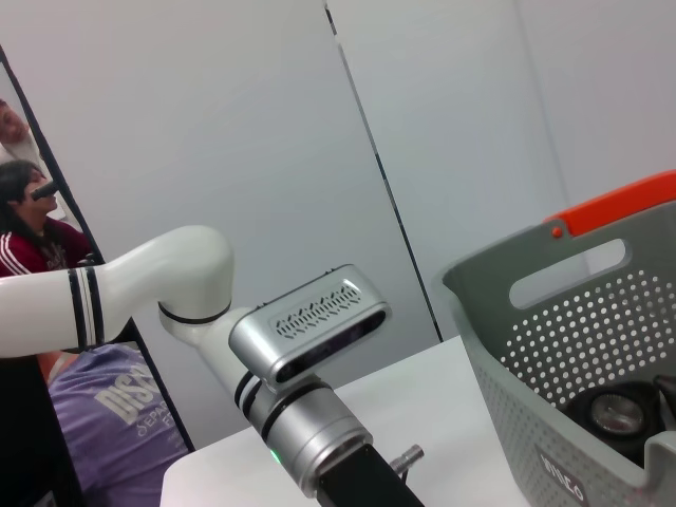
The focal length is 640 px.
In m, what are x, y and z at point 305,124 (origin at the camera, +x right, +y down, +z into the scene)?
(-0.050, -0.173, 0.829)

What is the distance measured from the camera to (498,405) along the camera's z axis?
46.8 cm

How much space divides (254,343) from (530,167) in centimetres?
57.6

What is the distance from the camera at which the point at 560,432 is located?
0.34 metres

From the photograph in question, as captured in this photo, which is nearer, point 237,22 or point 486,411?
point 486,411

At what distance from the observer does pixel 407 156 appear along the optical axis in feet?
2.80

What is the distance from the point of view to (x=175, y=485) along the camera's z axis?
0.76 meters

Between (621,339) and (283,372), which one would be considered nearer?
(283,372)

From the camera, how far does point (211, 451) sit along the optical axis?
2.631 ft

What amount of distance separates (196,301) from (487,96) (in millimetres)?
528

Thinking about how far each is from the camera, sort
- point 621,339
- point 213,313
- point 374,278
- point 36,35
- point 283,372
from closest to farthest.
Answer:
1. point 283,372
2. point 213,313
3. point 621,339
4. point 36,35
5. point 374,278

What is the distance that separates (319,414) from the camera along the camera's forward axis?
0.42 m

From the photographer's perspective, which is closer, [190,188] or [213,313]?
[213,313]

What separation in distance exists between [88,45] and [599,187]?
0.64 meters

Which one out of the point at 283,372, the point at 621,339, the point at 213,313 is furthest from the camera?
the point at 621,339

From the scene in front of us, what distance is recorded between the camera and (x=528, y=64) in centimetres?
83.2

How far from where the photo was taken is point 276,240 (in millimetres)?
863

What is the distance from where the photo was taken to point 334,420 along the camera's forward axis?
1.383 feet

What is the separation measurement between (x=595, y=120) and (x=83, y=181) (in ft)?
2.06

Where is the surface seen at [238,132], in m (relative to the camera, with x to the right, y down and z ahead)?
(-0.136, -0.160, 0.822)

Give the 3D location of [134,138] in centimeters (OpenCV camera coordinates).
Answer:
(-26.3, -14.9, 80.8)

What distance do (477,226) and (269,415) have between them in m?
0.54

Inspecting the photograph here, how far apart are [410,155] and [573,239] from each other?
0.34 metres
